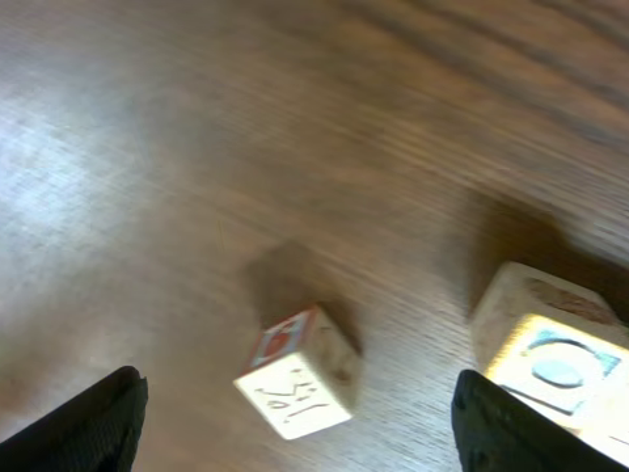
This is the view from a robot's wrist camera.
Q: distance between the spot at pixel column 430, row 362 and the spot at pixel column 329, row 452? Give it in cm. 6.9 cm
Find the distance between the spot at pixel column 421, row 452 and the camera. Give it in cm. 17.6 cm
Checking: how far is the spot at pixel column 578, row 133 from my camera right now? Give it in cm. 11.8 cm
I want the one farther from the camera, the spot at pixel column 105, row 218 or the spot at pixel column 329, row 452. the spot at pixel column 329, row 452
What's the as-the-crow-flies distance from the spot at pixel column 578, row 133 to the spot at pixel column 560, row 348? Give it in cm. 5.8 cm
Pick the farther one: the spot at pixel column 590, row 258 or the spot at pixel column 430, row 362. the spot at pixel column 430, row 362
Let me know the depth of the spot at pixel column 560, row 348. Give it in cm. 11.2 cm
